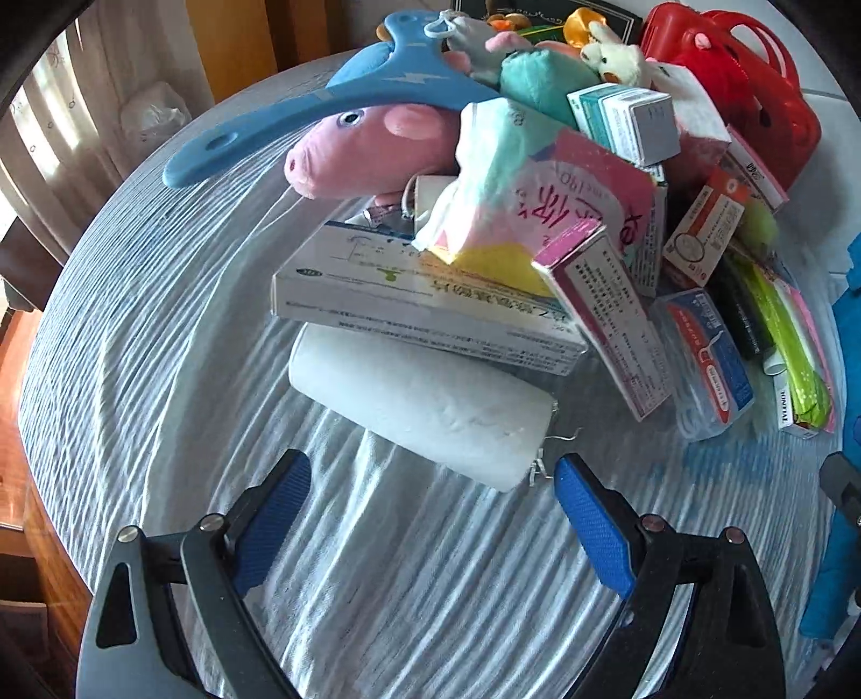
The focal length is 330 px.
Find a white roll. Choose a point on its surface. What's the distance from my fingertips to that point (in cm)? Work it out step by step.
Where the fingertips would meet: pixel (428, 449), depth ~ 13.1 cm
White roll: pixel (450, 408), depth ~ 11.1 cm
Forward = object depth - fingertip depth = 11.1 - 13.1 = -2.0 cm
Right of the fingertips ~ 0.7 cm
Down from the fingertips ~ -1.9 cm
Distance = sqrt(forward**2 + right**2 + down**2) = sqrt((-2.0)**2 + 0.7**2 + (-1.9)**2) = 2.8 cm
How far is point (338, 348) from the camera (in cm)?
11.4
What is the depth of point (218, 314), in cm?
16.5
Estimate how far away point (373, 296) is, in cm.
10.5
